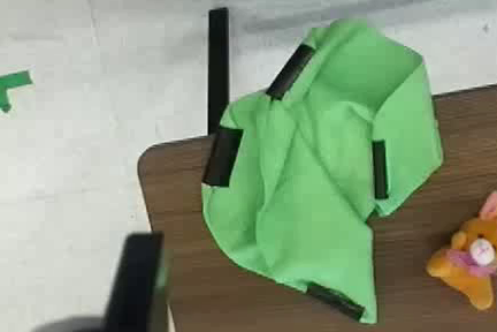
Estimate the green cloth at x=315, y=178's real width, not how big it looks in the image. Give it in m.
Around 0.164 meters across.
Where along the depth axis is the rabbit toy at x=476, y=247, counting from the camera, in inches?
The depth is 25.4 inches.
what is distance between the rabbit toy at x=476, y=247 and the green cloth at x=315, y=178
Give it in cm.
About 13.4 centimeters.
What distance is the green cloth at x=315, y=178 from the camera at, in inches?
Looks like 26.0 inches.
